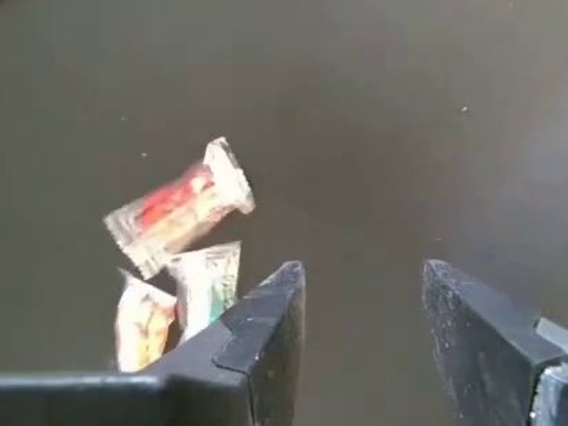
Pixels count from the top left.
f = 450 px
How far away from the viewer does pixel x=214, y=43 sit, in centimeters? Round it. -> Around 22 centimeters.
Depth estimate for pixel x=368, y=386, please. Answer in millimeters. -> I'd estimate 242 millimeters.
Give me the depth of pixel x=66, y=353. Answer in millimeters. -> I'd say 257 millimeters.
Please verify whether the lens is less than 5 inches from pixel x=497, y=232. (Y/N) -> N
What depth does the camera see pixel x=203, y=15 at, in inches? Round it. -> About 8 inches from the camera.
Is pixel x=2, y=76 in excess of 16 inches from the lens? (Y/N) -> N
